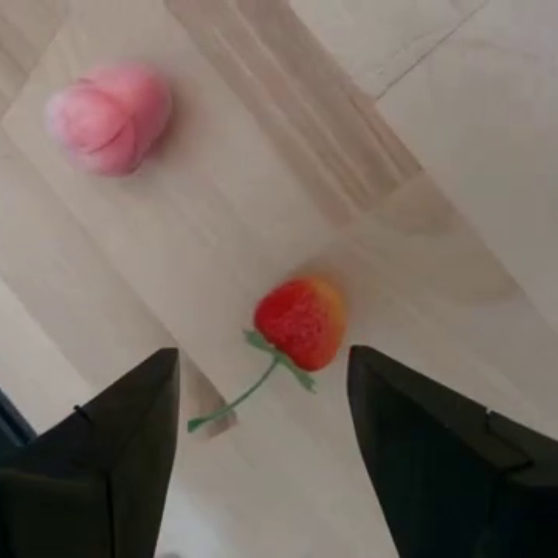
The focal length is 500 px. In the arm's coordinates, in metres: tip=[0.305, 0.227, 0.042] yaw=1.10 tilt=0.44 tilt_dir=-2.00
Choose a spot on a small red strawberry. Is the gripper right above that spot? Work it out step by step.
Small red strawberry: at (301, 323)
Going straight down, the gripper lands at: (303, 311)
Gap right in the image ≈ 0.000 m
Gap up in the image ≈ -0.003 m
Image right, in the arm's axes = (cos(yaw), sin(yaw)) = (cos(1.10), sin(1.10)) = (0.454, 0.891)
Image up, in the arm's axes = (-sin(yaw), cos(yaw)) = (-0.891, 0.454)
Move = gap right · image right + gap up · image up = 0.000 · (0.454, 0.891) + (-0.003) · (-0.891, 0.454) = (0.003, -0.001) m
New position = tip + move = (0.305, 0.227) + (0.003, -0.001) = (0.308, 0.226) m
Length of the move = √(0.003² + (-0.001)²) = 0.003 m
Lined up (within 0.02 m)? 0.003 < 0.02, so yes
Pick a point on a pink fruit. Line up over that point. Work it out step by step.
Pink fruit: at (109, 120)
Going straight down, the gripper lands at: (303, 311)
Gap right in the image ≈ -0.050 m
Gap up in the image ≈ 0.048 m
Image right, in the arm's axes = (cos(yaw), sin(yaw)) = (cos(1.10), sin(1.10)) = (0.454, 0.891)
Image up, in the arm's axes = (-sin(yaw), cos(yaw)) = (-0.891, 0.454)
Move = gap right · image right + gap up · image up = -0.050 · (0.454, 0.891) + 0.048 · (-0.891, 0.454) = (-0.065, -0.023) m
New position = tip + move = (0.305, 0.227) + (-0.065, -0.023) = (0.240, 0.204) m
Length of the move = √((-0.065)² + (-0.023)²) = 0.069 m
Lined up before moving (within 0.02 m)? 0.069 ≥ 0.02, so no
